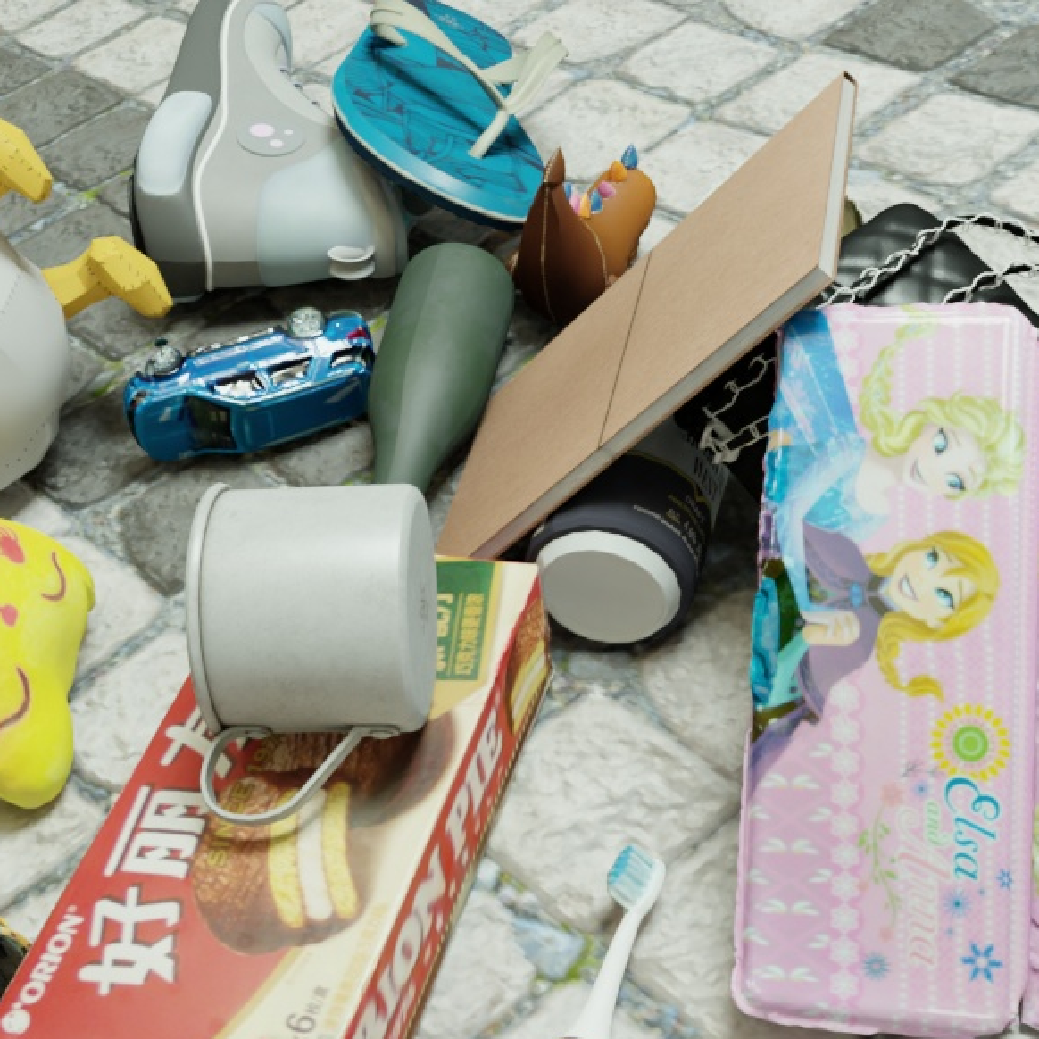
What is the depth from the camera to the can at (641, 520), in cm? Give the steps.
Opposite edges: (553, 620), (729, 472)
Real span across the line of sight: about 9.1 cm
Span in pixels = sqrt((729 - 553)^2 + (620 - 472)^2) = 230 px
Focal length: about 1640 px
Depth = focal length * real span / span in pixels = 1640 * 9.1 / 230 = 64.9 cm
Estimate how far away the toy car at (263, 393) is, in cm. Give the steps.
Opposite edges: (124, 414), (374, 359)
Real span across the line of sight: about 11.8 cm
Span in pixels = sqrt((374 - 124)^2 + (414 - 359)^2) = 256 px
Depth = focal length * real span / span in pixels = 1640 * 11.8 / 256 = 75.6 cm
